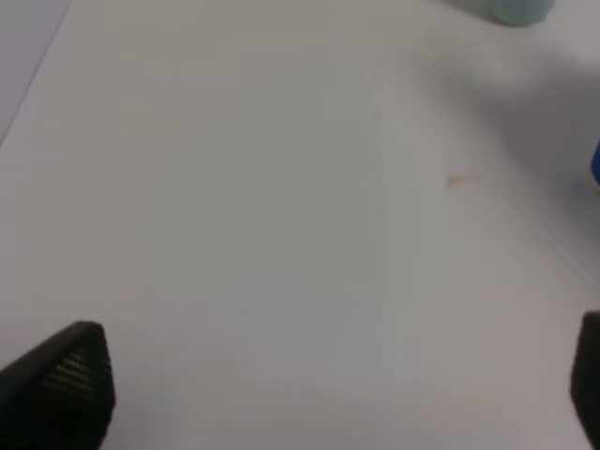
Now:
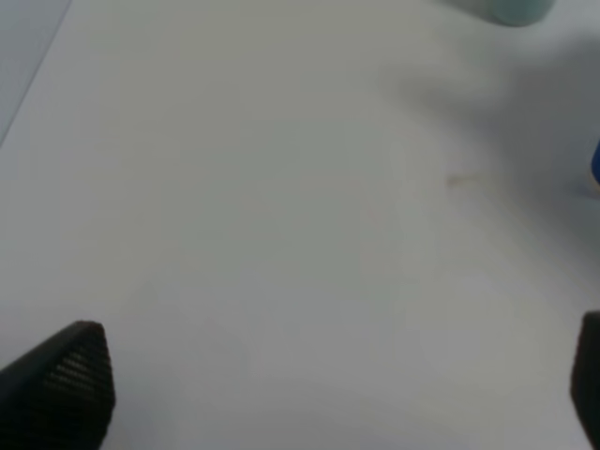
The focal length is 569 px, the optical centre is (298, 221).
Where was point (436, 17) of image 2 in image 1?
[436, 17]
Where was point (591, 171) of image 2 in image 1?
[591, 171]
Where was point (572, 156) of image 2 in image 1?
[572, 156]
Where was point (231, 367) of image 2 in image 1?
[230, 368]
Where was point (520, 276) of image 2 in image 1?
[520, 277]
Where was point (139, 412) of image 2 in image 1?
[137, 412]
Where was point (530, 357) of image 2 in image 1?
[529, 359]
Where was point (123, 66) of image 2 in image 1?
[122, 65]
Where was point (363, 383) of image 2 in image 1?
[362, 385]
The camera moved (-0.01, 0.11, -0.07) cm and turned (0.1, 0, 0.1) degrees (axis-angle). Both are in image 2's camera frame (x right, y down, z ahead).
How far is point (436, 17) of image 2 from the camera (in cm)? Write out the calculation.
Same point in image 1: (436, 17)
Lens distortion: small
With the camera's turn undone = (436, 17) rotated by (-0.1, 0, -0.1) degrees = (436, 18)
Shift in y = 18 − 17 = 1 px, too small to triangulate
Depth ≈ 54.5 cm
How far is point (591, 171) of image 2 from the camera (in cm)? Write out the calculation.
Same point in image 1: (591, 171)
Lens distortion: small
With the camera's turn undone = (591, 171) rotated by (-0.1, 0, -0.1) degrees = (591, 171)
Shift in x = 591 − 591 = 0 px, too small to triangulate
Depth ≈ 42.0 cm
